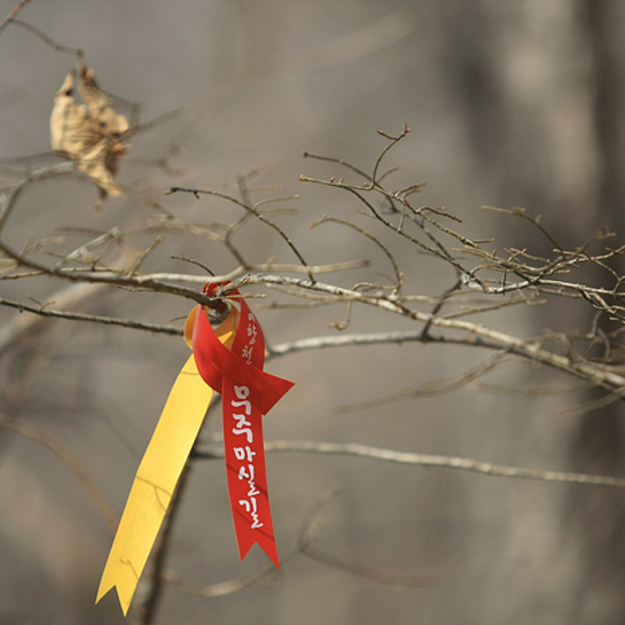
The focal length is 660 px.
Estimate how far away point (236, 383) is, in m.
0.45
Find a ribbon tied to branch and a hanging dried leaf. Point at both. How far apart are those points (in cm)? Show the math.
Ribbon tied to branch: pixel (178, 435), depth ≈ 44.9 cm
Hanging dried leaf: pixel (88, 130), depth ≈ 56.8 cm
Difference in the image plane ≈ 26.2 cm
Depth difference = 56.8 - 44.9 = 11.9 cm
Straight-line distance = √(difference in the image plane² + depth difference²) = √(26.2² + 11.9²) = 28.8 cm
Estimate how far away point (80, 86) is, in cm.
57.3
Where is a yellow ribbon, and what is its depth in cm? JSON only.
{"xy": [159, 473], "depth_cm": 44.3}
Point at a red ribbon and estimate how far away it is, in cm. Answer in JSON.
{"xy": [242, 420], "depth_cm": 45.2}
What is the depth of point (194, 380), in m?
0.46
